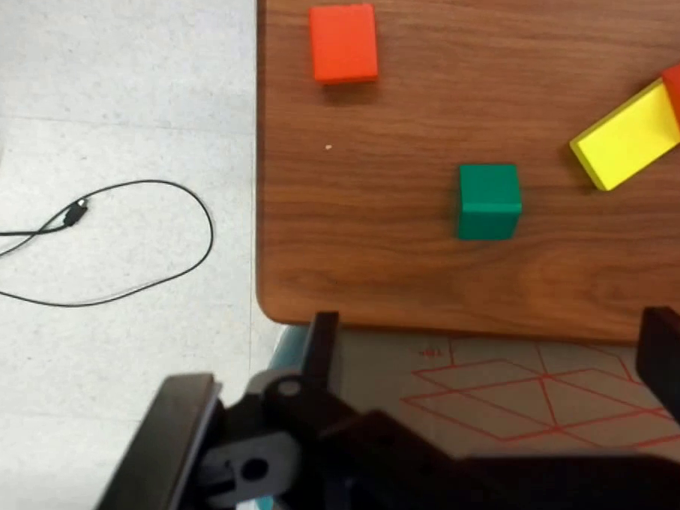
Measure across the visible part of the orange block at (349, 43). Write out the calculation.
Actual size ≈ 2.8 cm
Edge pixels: (311, 46), (375, 41)
Apparent size = √((375 - 311)² + (46 - 41)²) = 64 px
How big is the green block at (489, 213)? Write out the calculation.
Actual size ≈ 3.8 cm
Edge pixels: (489, 165), (489, 239)
Apparent size = 239 - 165 = 74 px
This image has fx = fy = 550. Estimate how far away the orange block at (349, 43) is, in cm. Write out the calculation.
Distance = focal length · actual size / apparent size = 550 · 2.8 / 64 = 24.1 cm
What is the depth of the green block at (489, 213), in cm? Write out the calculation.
Distance = focal length · actual size / apparent size = 550 · 3.8 / 74 = 28.2 cm
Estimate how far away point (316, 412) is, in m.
0.105
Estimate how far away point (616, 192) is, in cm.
29.0
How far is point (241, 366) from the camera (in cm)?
110.5
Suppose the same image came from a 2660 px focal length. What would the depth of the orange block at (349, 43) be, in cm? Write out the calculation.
Distance = focal length · actual size / apparent size = 2660 · 2.8 / 64 = 116.4 cm
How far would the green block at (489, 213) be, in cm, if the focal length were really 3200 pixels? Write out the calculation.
Distance = focal length · actual size / apparent size = 3200 · 3.8 / 74 = 164.3 cm
